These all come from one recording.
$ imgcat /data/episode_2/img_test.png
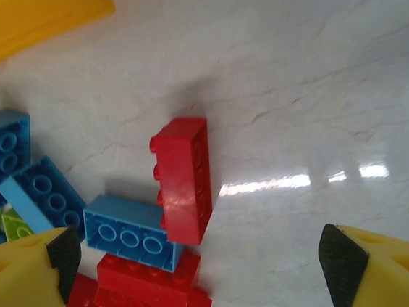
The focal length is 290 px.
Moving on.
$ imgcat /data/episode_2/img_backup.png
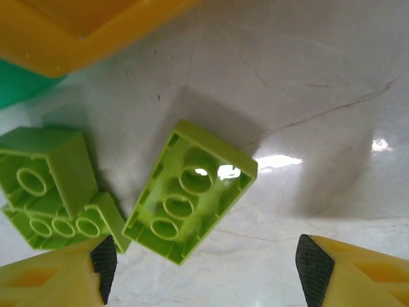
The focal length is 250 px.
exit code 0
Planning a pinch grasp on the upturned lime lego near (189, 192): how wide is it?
1.2 in

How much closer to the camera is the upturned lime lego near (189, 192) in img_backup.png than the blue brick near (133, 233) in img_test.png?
3.3 in

